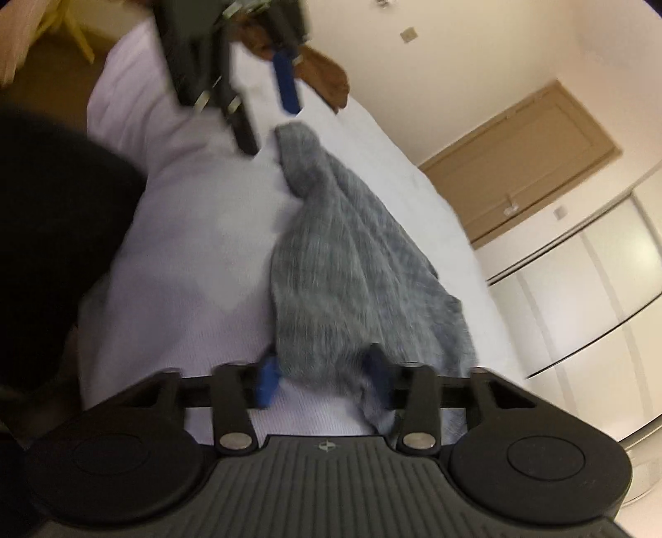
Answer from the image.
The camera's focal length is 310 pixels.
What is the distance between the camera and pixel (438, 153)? As far as I can tell, pixel (438, 153) is 2.64 m from the camera.
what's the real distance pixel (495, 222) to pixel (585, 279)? The real-world distance between pixel (495, 222) and pixel (585, 279) is approximately 0.91 m.
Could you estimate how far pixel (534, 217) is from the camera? Pixel (534, 217) lies at roughly 2.08 m from the camera.
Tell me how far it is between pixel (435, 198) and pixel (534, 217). Pixel (435, 198) and pixel (534, 217) sit about 1.82 m from each other.
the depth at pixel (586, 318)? In camera coordinates, pixel (586, 318) has a depth of 1.76 m.
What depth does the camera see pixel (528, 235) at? The range from the camera to pixel (528, 235) is 2.11 m.
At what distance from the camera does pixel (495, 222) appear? Along the camera's viewing axis, pixel (495, 222) is 2.27 m out.
